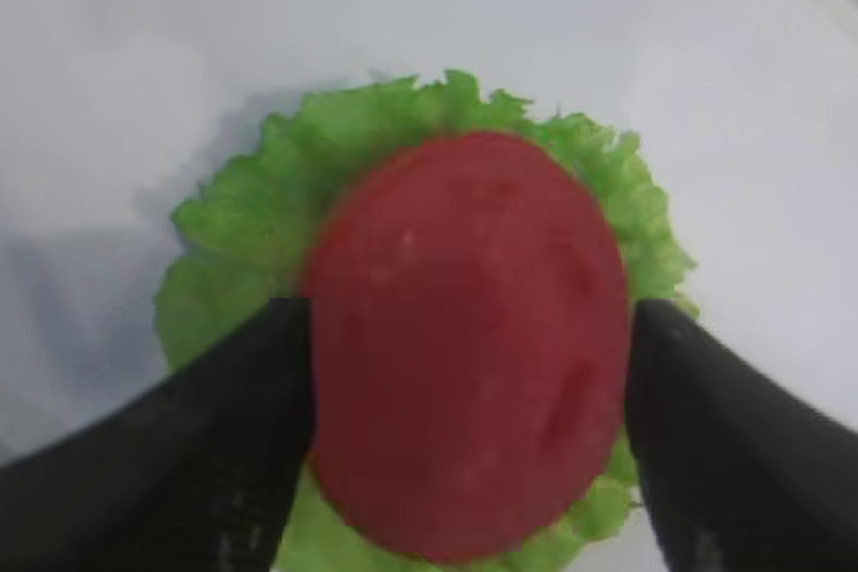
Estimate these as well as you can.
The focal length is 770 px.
Can you confirm the jaws are lined up with the green leaf located at (x=227, y=254) to within 0.024 m? (yes/no)

no

Required end-effector translation to the disc located at (x=463, y=347)?

left by 0.002 m, then up by 0.000 m, then forward by 0.002 m

